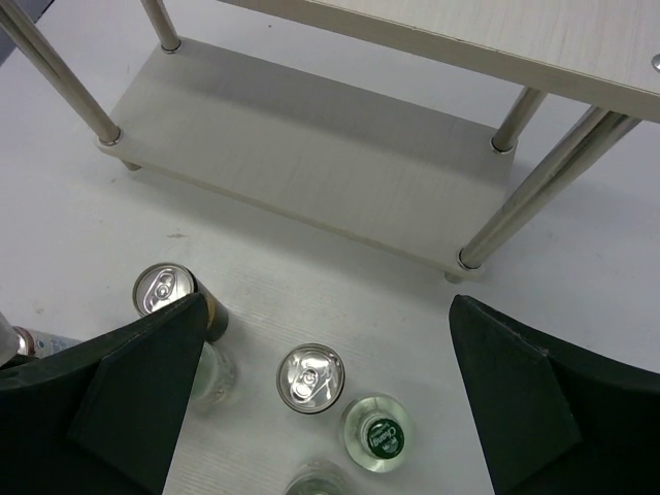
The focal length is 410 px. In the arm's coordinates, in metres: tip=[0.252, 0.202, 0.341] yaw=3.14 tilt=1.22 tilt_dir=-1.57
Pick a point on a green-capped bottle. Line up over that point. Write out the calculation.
Green-capped bottle: pixel (376, 435)
Spot straight below the gripper: (332, 358)
Error right in the image ~ 0.032 m
Error up in the image ~ -0.057 m
Image right, in the arm's axes = (cos(yaw), sin(yaw)) = (cos(3.14), sin(3.14)) = (-1.000, 0.002)
Image up, in the arm's axes = (-sin(yaw), cos(yaw)) = (-0.002, -1.000)
Move = error right * image right + error up * image up = 0.032 * (-1.000, 0.002) + (-0.057) * (-0.002, -1.000) = (-0.032, 0.057) m
Target = tip + move = (0.252, 0.202) + (-0.032, 0.057) = (0.220, 0.259) m
Length of the move = sqrt((-0.032)**2 + 0.057**2) = 0.065 m
Already lined up (within 0.02 m)? 0.065 >= 0.02, so no
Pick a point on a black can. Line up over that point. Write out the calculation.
Black can: pixel (310, 378)
Spot straight below the gripper: (332, 358)
Error right in the image ~ -0.018 m
Error up in the image ~ -0.016 m
Image right, in the arm's axes = (cos(yaw), sin(yaw)) = (cos(3.14), sin(3.14)) = (-1.000, 0.002)
Image up, in the arm's axes = (-sin(yaw), cos(yaw)) = (-0.002, -1.000)
Move = error right * image right + error up * image up = -0.018 * (-1.000, 0.002) + (-0.016) * (-0.002, -1.000) = (0.018, 0.016) m
Target = tip + move = (0.252, 0.202) + (0.018, 0.016) = (0.270, 0.218) m
Length of the move = sqrt(0.018**2 + 0.016**2) = 0.024 m
Already lined up (within 0.02 m)? 0.024 >= 0.02, so no
